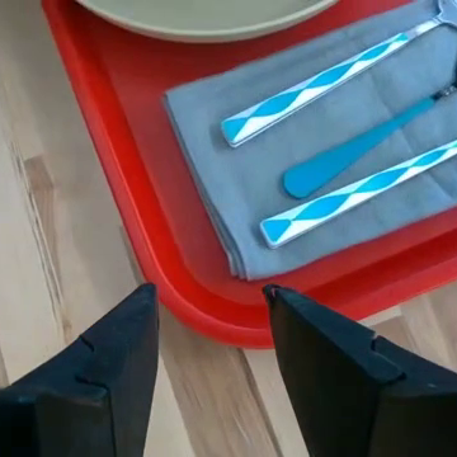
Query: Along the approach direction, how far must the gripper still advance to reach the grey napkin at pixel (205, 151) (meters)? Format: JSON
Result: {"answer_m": 0.14}
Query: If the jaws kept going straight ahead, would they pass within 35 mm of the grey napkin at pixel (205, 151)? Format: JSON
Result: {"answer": true}
